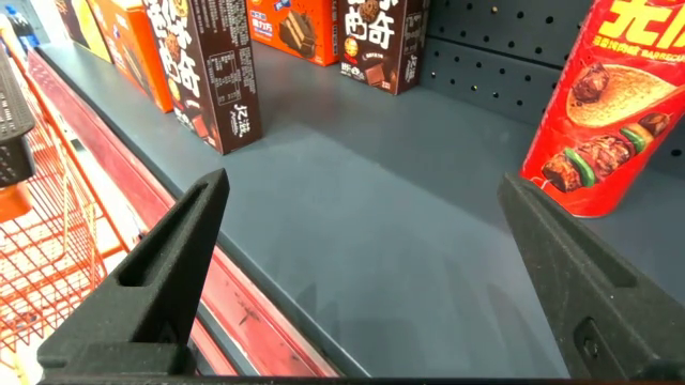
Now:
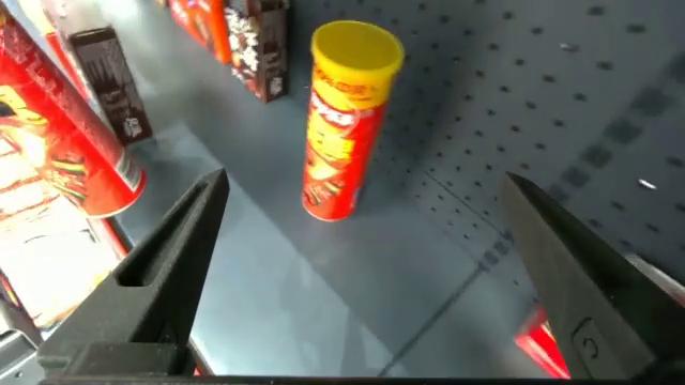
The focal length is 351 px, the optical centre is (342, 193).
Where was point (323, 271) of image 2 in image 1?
hidden
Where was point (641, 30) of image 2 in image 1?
out of view
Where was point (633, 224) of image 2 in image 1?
out of view
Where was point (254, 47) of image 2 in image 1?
[388, 11]
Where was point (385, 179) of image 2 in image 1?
hidden
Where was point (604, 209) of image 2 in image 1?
out of view
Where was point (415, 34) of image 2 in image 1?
out of view
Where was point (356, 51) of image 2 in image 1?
out of view
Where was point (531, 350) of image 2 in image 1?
out of view
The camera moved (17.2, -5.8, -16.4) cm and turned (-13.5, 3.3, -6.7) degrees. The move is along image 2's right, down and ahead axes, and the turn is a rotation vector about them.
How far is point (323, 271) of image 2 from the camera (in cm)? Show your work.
Match in image 1: hidden, so can't triangulate
Depth ≈ 38.3 cm
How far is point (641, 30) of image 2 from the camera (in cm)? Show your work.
Match in image 1: out of view, so can't triangulate
Depth ≈ 20.7 cm
